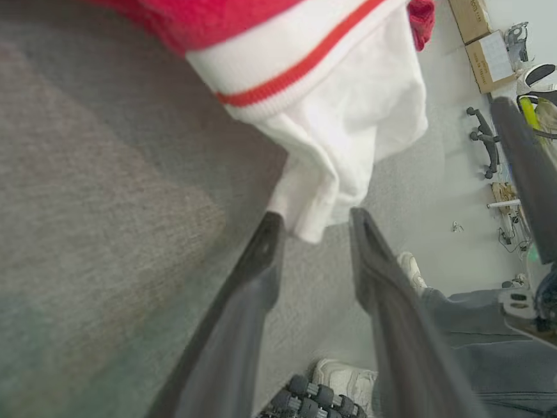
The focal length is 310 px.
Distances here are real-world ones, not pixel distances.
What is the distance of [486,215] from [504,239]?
0.303 metres

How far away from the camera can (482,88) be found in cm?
257.6

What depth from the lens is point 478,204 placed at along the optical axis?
6.063ft

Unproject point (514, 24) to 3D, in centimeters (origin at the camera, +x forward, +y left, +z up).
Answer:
(237.2, -200.1, 157.9)

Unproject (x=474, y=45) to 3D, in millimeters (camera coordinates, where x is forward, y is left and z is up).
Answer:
(2506, -1706, 1429)

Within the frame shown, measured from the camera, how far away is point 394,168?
0.215 m

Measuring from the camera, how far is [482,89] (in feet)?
8.476

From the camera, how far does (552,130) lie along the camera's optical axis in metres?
1.608

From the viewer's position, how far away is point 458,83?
85.36 inches

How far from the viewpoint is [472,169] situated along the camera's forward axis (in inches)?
76.62

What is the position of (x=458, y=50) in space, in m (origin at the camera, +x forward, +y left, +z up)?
(2.423, -1.501, 1.326)

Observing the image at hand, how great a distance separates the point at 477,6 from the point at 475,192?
170.2cm

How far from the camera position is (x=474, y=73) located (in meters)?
2.579

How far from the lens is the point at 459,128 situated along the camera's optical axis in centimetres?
191.4
